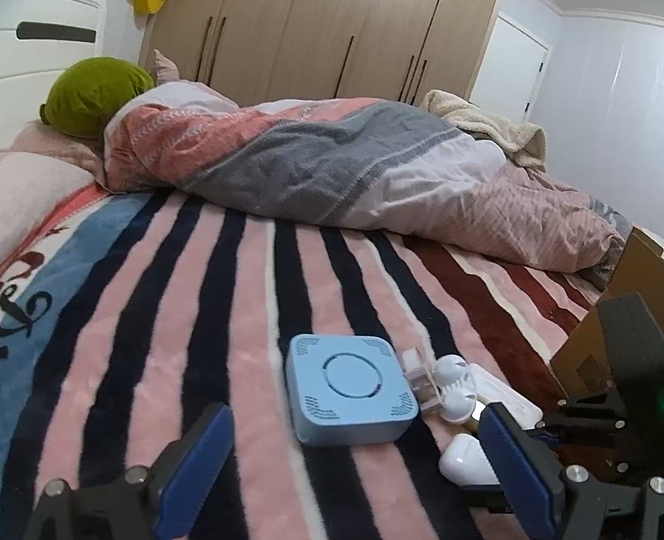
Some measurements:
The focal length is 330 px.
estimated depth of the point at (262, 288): 0.32 m.
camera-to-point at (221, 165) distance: 0.43 m.
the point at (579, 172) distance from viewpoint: 2.03 m.
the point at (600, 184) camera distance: 1.82 m.
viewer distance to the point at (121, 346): 0.21 m.
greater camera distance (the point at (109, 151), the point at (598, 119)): The point at (598, 119).
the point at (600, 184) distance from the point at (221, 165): 2.62 m.
